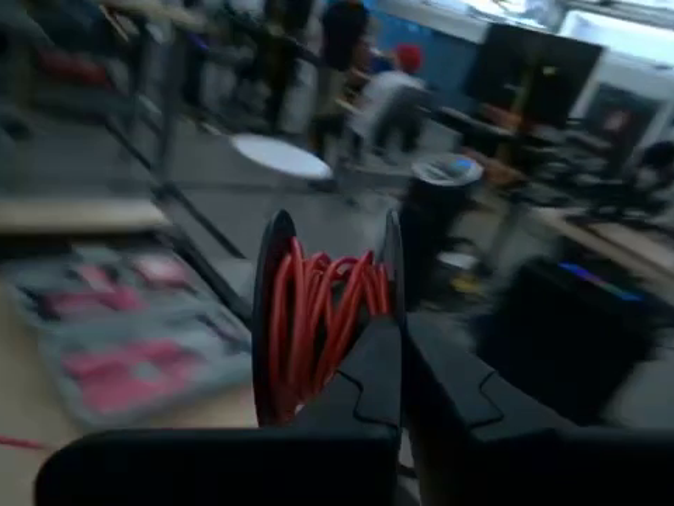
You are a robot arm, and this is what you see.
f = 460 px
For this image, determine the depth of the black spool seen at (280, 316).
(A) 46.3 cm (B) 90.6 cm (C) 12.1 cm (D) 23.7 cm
(C)
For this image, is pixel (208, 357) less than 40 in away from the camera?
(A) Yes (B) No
(A)
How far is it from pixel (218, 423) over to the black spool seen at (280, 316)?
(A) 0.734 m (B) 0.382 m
(B)
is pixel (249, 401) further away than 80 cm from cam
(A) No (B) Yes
(A)
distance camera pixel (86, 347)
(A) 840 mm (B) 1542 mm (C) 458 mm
(C)
